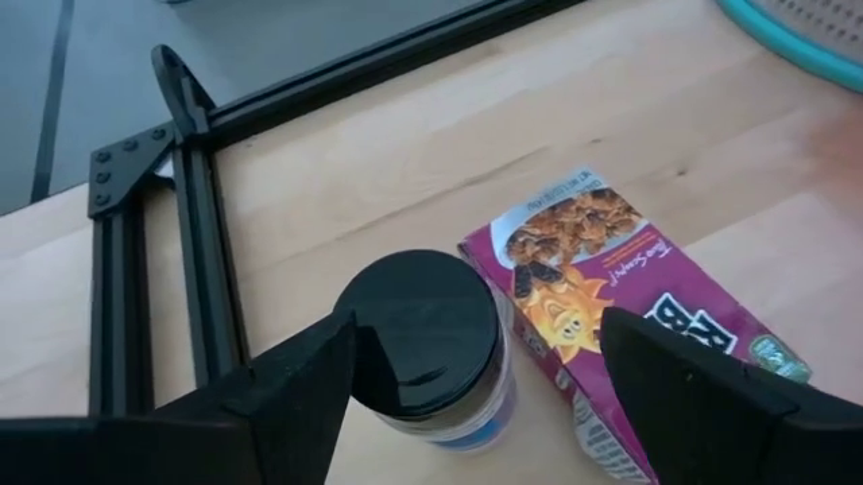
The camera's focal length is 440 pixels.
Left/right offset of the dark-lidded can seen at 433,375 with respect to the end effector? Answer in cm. left 1.0 centimeters
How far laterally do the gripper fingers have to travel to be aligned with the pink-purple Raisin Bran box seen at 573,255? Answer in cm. right 5.0 centimeters
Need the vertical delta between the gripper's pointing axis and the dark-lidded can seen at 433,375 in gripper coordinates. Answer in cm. down 1.0 centimeters
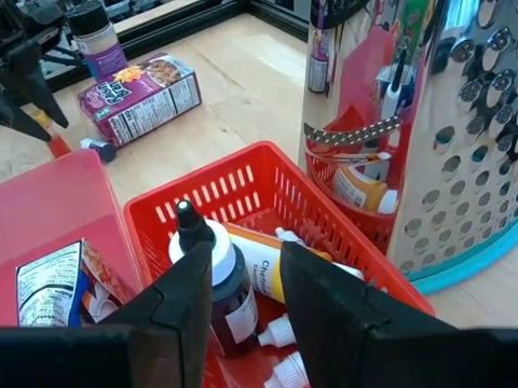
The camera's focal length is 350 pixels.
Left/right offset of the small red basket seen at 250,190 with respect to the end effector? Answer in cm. right 1.9 centimeters
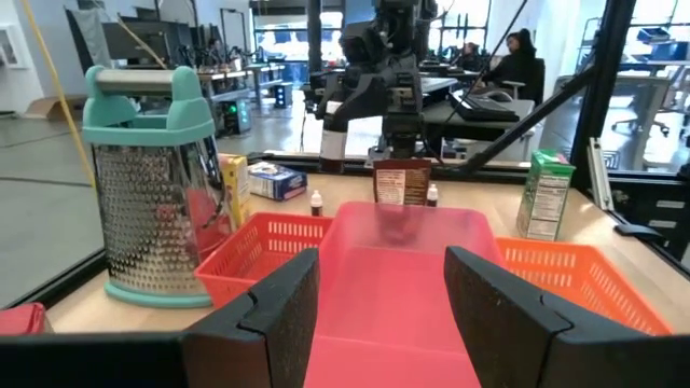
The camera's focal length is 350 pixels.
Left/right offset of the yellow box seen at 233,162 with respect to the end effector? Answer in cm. left 16.4 centimeters
